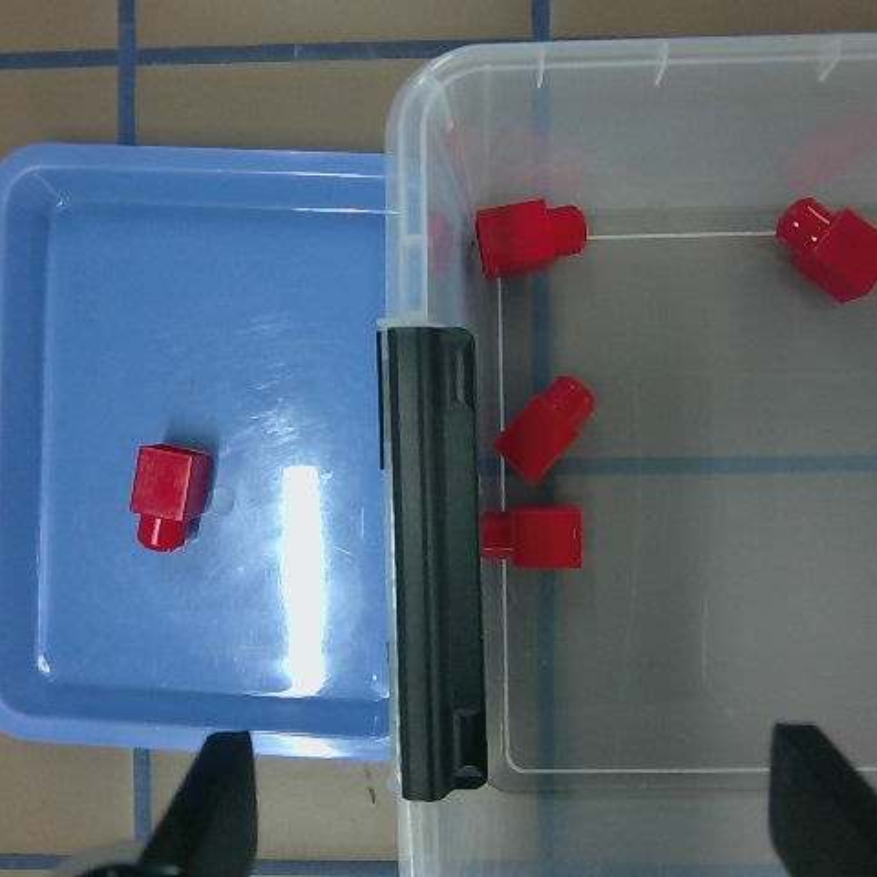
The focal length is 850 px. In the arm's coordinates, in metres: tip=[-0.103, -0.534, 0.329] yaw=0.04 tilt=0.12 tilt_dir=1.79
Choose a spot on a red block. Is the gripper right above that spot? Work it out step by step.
Red block: pixel (170, 488)
Spot straight below the gripper: (488, 597)
Error right in the picture ~ -0.169 m
Error up in the picture ~ 0.039 m
Picture right, in the arm's axes = (cos(yaw), sin(yaw)) = (cos(0.04), sin(0.04)) = (0.999, 0.040)
Picture up, in the arm's axes = (-sin(yaw), cos(yaw)) = (-0.040, 0.999)
Move = error right * picture right + error up * picture up = -0.169 * (0.999, 0.040) + 0.039 * (-0.040, 0.999) = (-0.170, 0.032) m
Goal = tip + move = (-0.103, -0.534) + (-0.170, 0.032) = (-0.273, -0.502) m
Length of the move = sqrt((-0.170)**2 + 0.032**2) = 0.173 m
Lined up (within 0.02 m)? 0.173 >= 0.02, so no
